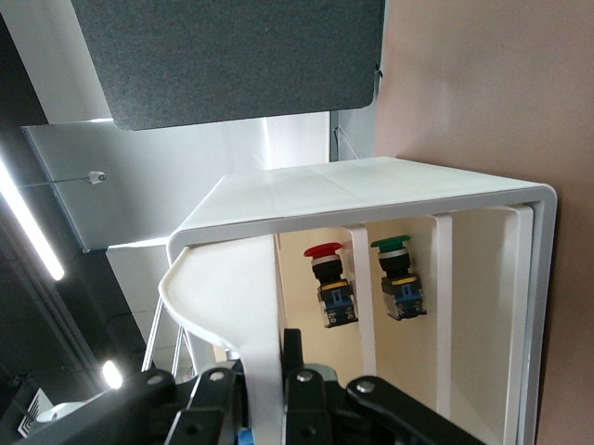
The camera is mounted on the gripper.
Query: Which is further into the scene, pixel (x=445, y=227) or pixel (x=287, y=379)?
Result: pixel (x=445, y=227)
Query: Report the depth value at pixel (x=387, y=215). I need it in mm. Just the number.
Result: 260
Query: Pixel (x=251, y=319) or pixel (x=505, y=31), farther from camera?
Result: pixel (x=505, y=31)
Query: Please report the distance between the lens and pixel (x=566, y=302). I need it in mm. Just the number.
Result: 281
